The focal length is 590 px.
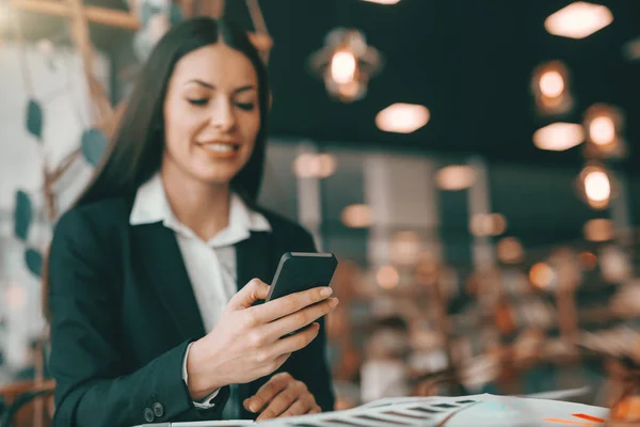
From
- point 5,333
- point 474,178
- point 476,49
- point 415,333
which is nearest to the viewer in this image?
point 5,333

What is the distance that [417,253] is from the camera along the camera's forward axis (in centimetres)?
961

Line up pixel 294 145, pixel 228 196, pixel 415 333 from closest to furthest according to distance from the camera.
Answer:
pixel 228 196 < pixel 415 333 < pixel 294 145

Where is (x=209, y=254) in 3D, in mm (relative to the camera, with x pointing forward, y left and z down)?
(1210, 227, 84)

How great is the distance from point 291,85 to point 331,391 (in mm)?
5247

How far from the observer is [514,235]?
1147 cm

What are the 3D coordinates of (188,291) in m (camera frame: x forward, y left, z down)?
(1.10, 0.25, 0.15)

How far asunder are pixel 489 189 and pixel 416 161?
1.59 metres

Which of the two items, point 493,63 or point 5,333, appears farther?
point 493,63

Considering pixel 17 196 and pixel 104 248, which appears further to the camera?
pixel 17 196

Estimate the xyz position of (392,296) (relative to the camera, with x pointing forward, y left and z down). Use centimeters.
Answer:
(687, -84, 97)

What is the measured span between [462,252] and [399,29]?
6.06m

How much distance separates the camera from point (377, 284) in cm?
888

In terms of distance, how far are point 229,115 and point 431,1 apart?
4.05m

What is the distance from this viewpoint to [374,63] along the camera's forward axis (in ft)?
12.0

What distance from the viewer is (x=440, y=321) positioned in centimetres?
370

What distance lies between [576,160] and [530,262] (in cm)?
533

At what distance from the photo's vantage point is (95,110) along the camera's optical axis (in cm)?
177

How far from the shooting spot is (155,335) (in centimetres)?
105

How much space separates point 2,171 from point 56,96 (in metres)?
1.92

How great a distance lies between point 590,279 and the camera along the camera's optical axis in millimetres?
10734

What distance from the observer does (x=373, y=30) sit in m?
5.18

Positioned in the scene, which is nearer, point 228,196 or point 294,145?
point 228,196
